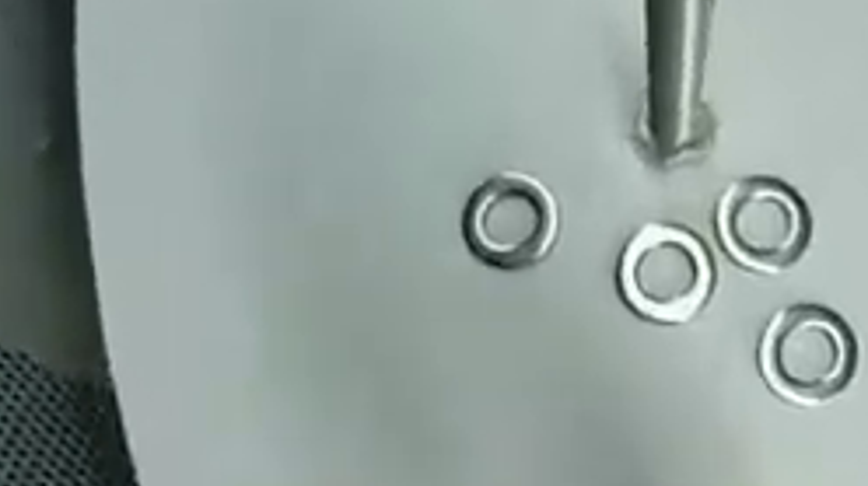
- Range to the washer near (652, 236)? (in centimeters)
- 14.8 centimeters
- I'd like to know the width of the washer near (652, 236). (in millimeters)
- 19 millimeters
